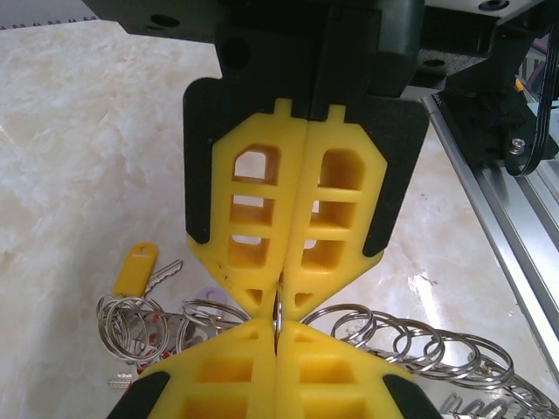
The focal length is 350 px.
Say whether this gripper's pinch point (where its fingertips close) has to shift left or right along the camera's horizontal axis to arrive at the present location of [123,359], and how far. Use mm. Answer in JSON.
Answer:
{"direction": "left", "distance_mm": 93}

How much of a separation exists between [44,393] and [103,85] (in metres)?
0.317

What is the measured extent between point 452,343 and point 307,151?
0.185 metres

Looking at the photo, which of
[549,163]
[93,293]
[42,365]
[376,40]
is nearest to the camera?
[376,40]

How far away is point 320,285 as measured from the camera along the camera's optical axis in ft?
0.310

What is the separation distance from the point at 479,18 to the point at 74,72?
0.453m

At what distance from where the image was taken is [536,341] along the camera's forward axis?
0.657 ft

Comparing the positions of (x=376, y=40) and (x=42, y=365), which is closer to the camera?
(x=376, y=40)

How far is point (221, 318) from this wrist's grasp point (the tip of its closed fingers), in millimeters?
127

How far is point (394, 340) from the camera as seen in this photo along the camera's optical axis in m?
0.207

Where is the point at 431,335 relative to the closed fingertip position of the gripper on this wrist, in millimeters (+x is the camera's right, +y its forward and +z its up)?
(93, 110, -39)

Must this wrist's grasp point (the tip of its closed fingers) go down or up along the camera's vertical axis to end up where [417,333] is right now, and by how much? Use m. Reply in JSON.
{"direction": "down", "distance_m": 0.039}

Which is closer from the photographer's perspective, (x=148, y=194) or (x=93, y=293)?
(x=93, y=293)

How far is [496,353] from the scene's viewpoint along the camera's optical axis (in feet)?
0.641

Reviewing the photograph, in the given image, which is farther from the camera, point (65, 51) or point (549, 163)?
point (65, 51)

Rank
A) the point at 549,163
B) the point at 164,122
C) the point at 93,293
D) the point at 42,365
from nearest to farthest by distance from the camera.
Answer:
1. the point at 42,365
2. the point at 93,293
3. the point at 549,163
4. the point at 164,122

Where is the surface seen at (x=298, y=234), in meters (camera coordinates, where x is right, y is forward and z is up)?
(0.006, 0.087, -0.006)

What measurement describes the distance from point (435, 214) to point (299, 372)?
22.5cm

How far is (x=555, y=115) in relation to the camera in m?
0.305

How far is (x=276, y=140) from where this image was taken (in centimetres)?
7.6

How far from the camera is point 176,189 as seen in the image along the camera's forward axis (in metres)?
0.290

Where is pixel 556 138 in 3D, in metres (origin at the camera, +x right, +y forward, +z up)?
(0.241, 0.289, 0.063)

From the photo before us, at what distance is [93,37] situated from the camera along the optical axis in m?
0.458

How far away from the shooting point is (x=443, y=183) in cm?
27.2

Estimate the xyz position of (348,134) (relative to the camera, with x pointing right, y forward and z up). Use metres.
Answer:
(0.016, 0.075, 0.017)
